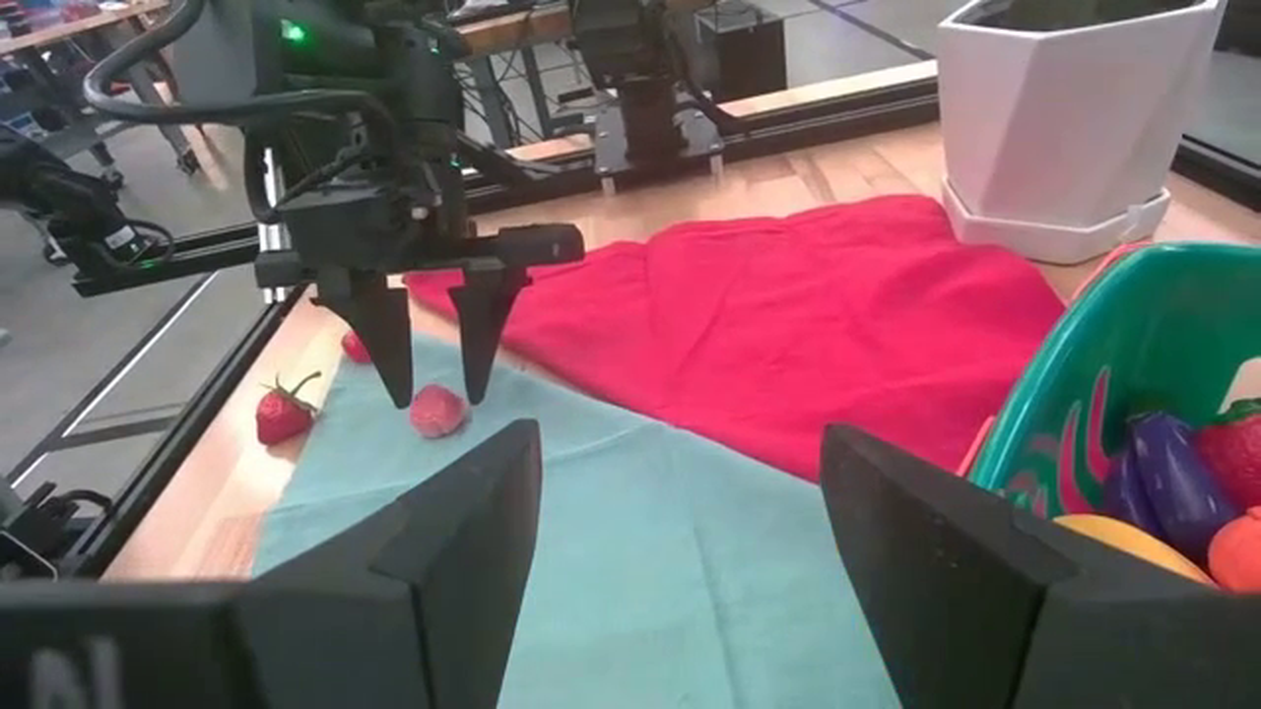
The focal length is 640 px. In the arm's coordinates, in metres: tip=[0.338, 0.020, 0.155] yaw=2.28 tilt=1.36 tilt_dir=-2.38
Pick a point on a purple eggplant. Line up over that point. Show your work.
Purple eggplant: at (1193, 505)
Going straight down, the gripper lands: below the image
Error right in the image ≈ 0.166 m
Error up in the image ≈ 0.077 m
Image right, in the arm's axes = (cos(yaw), sin(yaw)) = (cos(2.28), sin(2.28)) = (-0.651, 0.759)
Image up, in the arm's axes = (-sin(yaw), cos(yaw)) = (-0.759, -0.651)
Move = error right × image right + error up × image up = 0.166 × (-0.651, 0.759) + 0.077 × (-0.759, -0.651) = (-0.167, 0.076) m
Target = tip + move = (0.338, 0.020) + (-0.167, 0.076) = (0.171, 0.096) m
Distance to move = √((-0.167)² + 0.076²) = 0.183 m
Lined up already (within 0.02 m)? 0.183 ≥ 0.02, so no
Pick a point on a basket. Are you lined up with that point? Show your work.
Basket: at (1153, 341)
Going straight down, the gripper lands: below the image
Error right in the image ≈ 0.184 m
Error up in the image ≈ 0.135 m
Image right, in the arm's axes = (cos(yaw), sin(yaw)) = (cos(2.28), sin(2.28)) = (-0.651, 0.759)
Image up, in the arm's axes = (-sin(yaw), cos(yaw)) = (-0.759, -0.651)
Move = error right × image right + error up × image up = 0.184 × (-0.651, 0.759) + 0.135 × (-0.759, -0.651) = (-0.222, 0.052) m
Target = tip + move = (0.338, 0.020) + (-0.222, 0.052) = (0.116, 0.072) m
Distance to move = √((-0.222)² + 0.052²) = 0.228 m
Lined up (within 0.02 m)? 0.228 ≥ 0.02, so no
